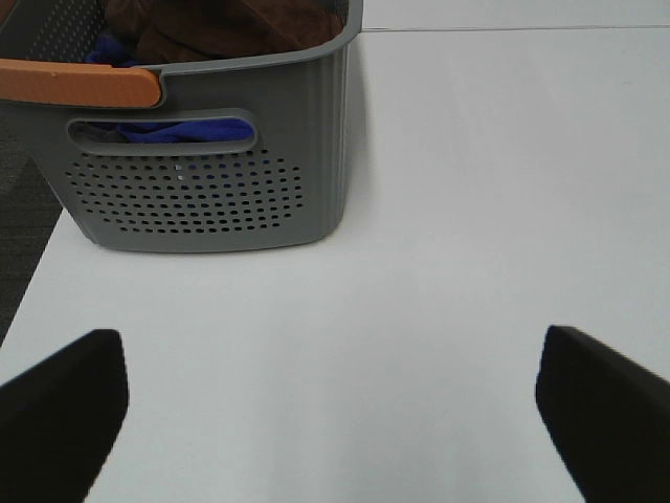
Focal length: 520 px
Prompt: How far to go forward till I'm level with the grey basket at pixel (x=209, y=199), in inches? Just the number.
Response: 10.7

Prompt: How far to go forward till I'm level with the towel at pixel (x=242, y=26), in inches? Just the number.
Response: 16.0

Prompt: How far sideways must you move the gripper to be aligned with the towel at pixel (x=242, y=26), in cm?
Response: left by 7.6

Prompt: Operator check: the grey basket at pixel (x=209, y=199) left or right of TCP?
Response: left

